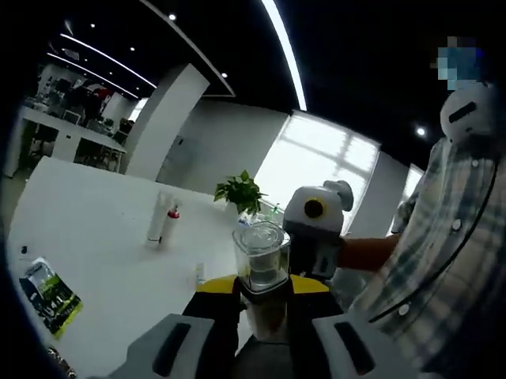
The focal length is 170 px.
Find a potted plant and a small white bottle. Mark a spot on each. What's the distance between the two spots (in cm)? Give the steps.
Potted plant: at (239, 193), depth ~ 121.9 cm
Small white bottle: at (199, 272), depth ~ 45.0 cm
Gap in the image plane ~ 27.4 cm
Depth gap = 121.9 - 45.0 = 76.9 cm
Total distance = sqrt(gap in the image plane**2 + depth gap**2) = sqrt(27.4**2 + 76.9**2) = 81.6 cm
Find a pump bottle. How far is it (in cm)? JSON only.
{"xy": [260, 272], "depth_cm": 9.3}
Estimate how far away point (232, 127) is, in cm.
304.9
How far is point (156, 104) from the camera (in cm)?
196.3
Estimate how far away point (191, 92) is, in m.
2.337
